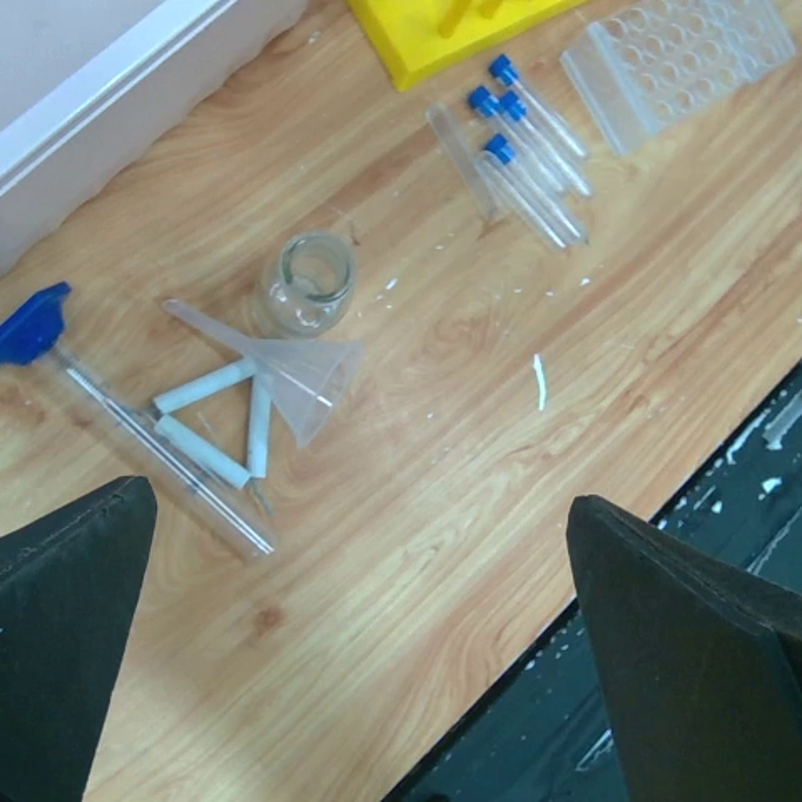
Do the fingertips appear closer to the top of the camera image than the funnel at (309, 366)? No.
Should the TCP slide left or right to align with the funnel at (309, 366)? Left, that's it.
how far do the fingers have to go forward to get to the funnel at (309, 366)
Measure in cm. Roughly 17.0 cm.
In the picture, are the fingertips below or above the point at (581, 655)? In the picture, the fingertips are above the point at (581, 655).
